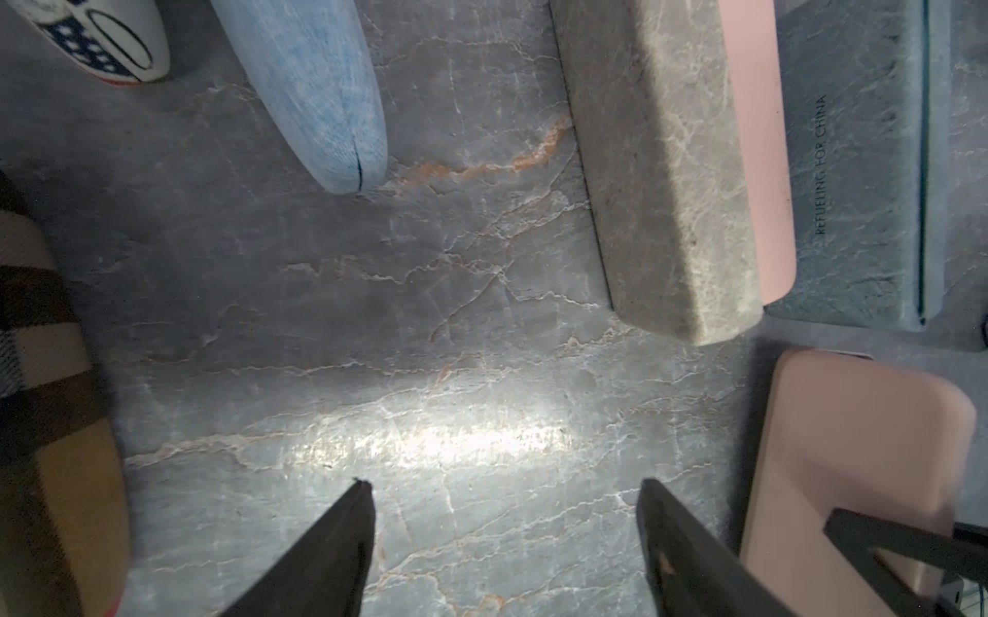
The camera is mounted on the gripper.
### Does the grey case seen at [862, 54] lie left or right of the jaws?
right

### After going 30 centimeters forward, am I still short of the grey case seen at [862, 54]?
no

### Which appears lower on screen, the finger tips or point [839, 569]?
point [839, 569]

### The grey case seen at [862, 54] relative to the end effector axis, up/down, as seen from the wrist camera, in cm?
11.3 centimeters up

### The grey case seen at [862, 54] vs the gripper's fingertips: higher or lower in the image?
higher

